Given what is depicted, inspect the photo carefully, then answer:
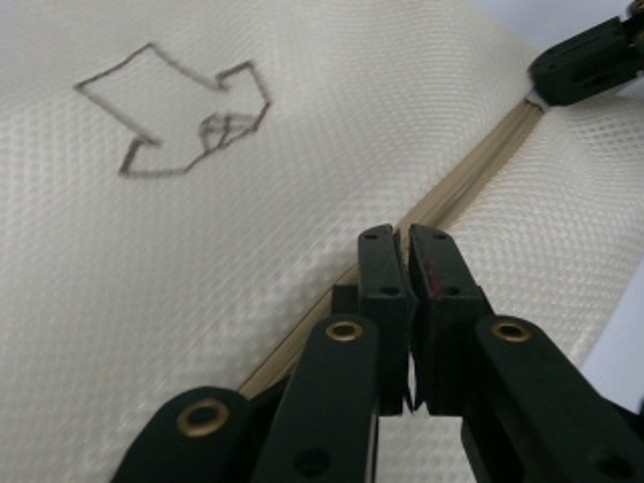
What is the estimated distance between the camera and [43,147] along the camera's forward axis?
14.9 cm

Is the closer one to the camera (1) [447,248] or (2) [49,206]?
(1) [447,248]

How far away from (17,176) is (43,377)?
67 millimetres

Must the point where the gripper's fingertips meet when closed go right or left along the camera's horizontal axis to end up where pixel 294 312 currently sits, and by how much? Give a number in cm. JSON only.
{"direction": "left", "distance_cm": 2.6}

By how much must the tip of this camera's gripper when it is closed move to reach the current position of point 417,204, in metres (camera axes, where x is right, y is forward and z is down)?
(0.012, 0.029, -0.014)

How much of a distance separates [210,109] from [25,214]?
0.231ft

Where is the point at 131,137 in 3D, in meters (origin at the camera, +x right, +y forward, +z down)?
(-0.066, 0.158, -0.036)

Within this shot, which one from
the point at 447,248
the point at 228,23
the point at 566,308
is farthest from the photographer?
the point at 228,23

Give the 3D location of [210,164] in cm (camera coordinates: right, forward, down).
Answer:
(-3.6, 14.7, -2.5)

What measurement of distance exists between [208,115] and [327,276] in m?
0.088

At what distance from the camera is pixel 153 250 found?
4.75 inches

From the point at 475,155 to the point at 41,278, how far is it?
0.145m

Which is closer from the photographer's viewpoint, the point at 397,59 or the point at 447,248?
the point at 447,248

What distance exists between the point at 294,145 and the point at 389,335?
94 mm

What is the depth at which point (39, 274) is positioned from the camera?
0.114m

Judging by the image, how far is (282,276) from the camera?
0.109 metres

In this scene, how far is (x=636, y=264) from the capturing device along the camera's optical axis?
0.152 metres

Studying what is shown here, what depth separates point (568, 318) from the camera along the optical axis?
0.417 feet

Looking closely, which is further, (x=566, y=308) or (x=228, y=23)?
(x=228, y=23)

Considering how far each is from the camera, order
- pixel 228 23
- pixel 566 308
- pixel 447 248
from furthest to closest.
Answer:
pixel 228 23
pixel 566 308
pixel 447 248

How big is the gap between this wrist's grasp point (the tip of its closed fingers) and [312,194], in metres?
0.035

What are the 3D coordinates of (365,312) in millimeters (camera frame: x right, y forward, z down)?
(8, 75, 12)

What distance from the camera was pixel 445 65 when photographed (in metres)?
0.190

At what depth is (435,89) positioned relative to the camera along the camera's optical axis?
181mm

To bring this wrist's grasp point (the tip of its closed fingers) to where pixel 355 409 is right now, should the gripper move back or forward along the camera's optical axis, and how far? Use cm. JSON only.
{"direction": "back", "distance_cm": 5.6}

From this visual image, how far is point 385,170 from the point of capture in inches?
5.60

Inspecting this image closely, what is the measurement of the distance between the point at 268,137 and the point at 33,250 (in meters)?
0.080
